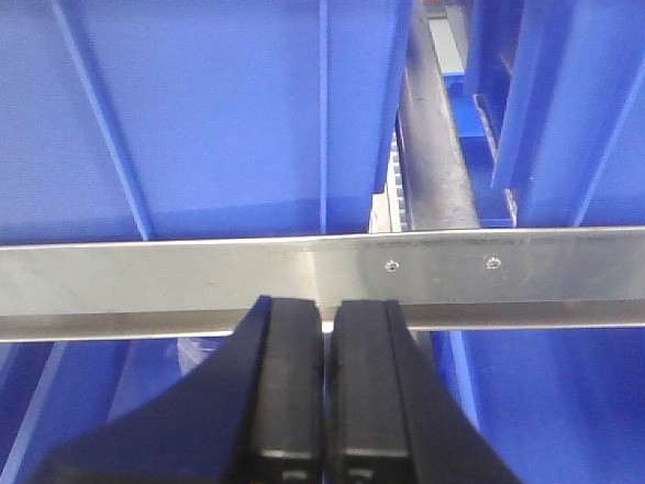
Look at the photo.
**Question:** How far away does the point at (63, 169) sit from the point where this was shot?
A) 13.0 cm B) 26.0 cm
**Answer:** B

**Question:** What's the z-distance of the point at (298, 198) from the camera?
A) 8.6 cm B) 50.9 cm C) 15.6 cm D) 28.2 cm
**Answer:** D

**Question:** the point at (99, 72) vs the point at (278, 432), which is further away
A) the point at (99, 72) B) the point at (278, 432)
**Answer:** A

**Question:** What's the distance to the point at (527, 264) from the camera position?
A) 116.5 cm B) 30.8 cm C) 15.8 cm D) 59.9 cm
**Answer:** B

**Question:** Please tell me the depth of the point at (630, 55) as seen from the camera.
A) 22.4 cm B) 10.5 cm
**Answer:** A

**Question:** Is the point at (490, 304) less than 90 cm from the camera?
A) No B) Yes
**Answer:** B

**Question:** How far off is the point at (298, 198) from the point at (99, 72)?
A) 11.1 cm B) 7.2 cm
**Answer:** A

